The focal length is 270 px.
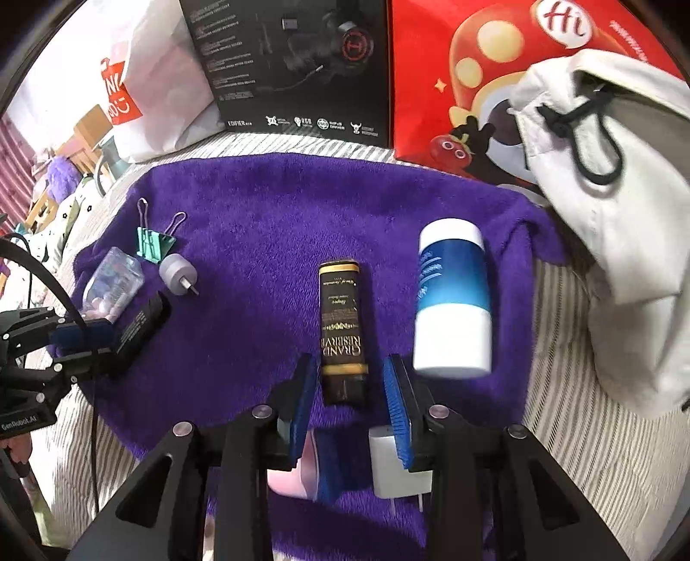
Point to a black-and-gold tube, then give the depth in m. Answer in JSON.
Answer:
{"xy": [342, 332], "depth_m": 0.129}

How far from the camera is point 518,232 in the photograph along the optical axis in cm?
12.1

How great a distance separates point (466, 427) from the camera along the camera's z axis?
0.218 feet

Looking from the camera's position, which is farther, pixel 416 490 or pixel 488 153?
pixel 488 153

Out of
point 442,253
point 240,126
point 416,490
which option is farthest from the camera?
point 240,126

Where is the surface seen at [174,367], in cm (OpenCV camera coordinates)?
(-11.2, 4.7, 13.8)

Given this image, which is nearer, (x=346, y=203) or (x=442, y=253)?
(x=442, y=253)

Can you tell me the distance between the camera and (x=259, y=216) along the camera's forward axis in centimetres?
18.2

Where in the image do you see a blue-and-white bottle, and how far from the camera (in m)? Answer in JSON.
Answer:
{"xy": [451, 302], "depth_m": 0.105}

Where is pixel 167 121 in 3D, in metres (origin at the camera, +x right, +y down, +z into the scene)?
(-0.219, -0.206, 0.210)

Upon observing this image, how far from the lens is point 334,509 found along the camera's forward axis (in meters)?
0.097

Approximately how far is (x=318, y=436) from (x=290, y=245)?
0.381 ft

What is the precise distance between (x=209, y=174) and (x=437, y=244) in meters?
0.186

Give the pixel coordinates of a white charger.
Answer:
(399,466)

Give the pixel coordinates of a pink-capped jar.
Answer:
(293, 475)

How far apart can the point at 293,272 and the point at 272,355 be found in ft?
0.171

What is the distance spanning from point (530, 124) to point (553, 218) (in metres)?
0.057

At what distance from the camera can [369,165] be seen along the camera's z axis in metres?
0.150

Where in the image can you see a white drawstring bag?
[625, 194]

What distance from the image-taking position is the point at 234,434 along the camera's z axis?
6.4 cm

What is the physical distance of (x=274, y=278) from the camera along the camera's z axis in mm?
158

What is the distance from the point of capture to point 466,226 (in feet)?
0.400
